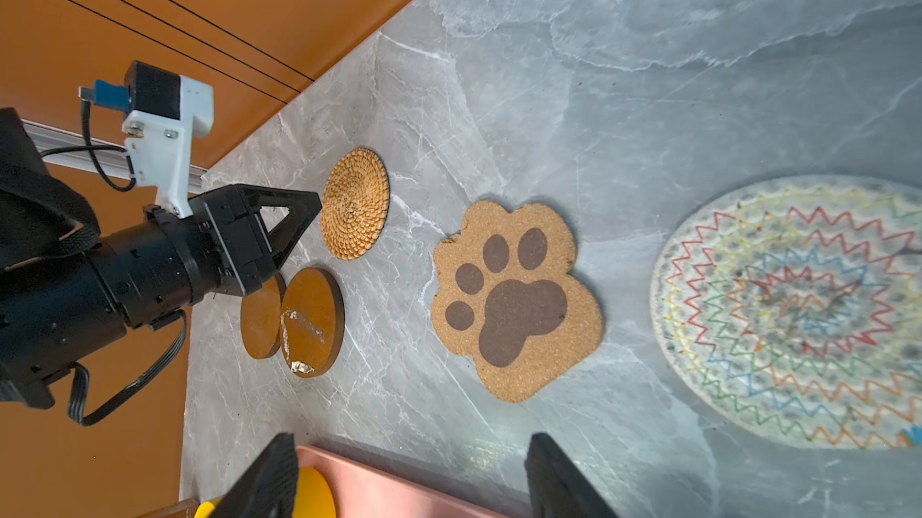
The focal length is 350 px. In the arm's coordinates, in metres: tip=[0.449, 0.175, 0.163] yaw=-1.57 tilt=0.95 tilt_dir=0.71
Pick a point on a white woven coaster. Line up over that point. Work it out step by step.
White woven coaster: at (797, 310)
Going straight down, the gripper lands at: (586, 382)
Offset right in the image: about 0.088 m
Offset up in the image: about 0.035 m
Image right, in the arm's axes = (cos(yaw), sin(yaw)) = (cos(-1.57), sin(-1.57)) = (0.001, -1.000)
Image up, in the arm's axes = (-sin(yaw), cos(yaw)) = (1.000, 0.001)
Move = offset right * image right + offset up * image up = 0.088 * (0.001, -1.000) + 0.035 * (1.000, 0.001) = (0.035, -0.088) m
Goal = tip + move = (0.449, 0.175) + (0.035, -0.088) = (0.484, 0.087) m
Distance to move = sqrt(0.035^2 + (-0.088)^2) = 0.095 m
Lined up before the move (within 0.02 m)? 0.095 >= 0.02, so no
